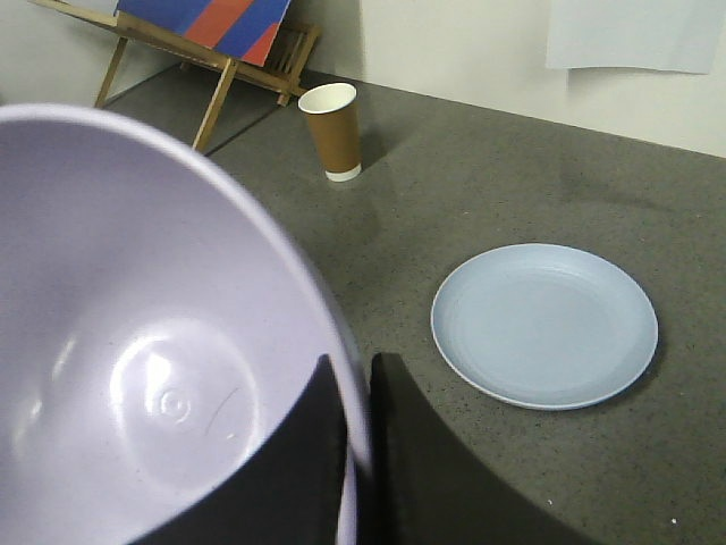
Q1. Could you tell me the width of the cup at column 329, row 105?
A. 1.5 in
B. 8.6 in
C. 4.8 in
D. 2.7 in
A1. D

Q2. I'd like to know which is nearer the camera: the plate at column 542, row 326 or the cup at column 329, row 105.
A. the plate
B. the cup
A2. A

Q3. Measure longest side of the cup at column 329, row 105.
A. 5.7 in
B. 2.6 in
C. 8.5 in
D. 3.9 in
A3. A

